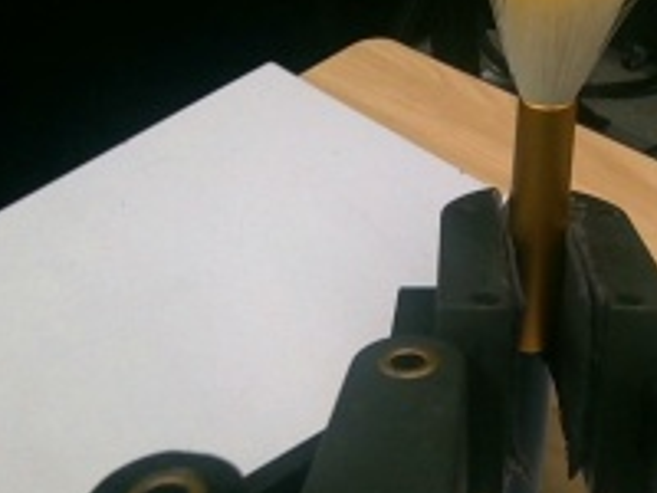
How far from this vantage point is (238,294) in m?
0.393

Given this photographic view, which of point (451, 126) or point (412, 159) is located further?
point (451, 126)

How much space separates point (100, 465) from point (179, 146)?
0.228 m

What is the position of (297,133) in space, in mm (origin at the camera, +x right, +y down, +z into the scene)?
(-19, -75, 484)

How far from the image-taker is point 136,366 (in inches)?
14.75

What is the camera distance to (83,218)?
46.7cm

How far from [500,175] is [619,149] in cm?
8.0

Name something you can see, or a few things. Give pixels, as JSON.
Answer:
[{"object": "makeup brush", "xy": [543, 182]}]

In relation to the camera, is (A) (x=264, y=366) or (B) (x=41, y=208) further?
(B) (x=41, y=208)

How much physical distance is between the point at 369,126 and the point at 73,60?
1.955ft

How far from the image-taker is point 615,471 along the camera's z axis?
0.073 metres

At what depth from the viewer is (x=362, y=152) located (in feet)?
1.493

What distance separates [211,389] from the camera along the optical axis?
1.161 ft

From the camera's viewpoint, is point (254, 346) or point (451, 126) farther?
point (451, 126)

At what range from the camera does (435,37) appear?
144.2cm

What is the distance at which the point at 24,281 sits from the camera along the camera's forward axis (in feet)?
1.433

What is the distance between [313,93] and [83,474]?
11.27 inches

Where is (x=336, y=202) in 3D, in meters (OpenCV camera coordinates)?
(0.006, -0.026, 0.427)
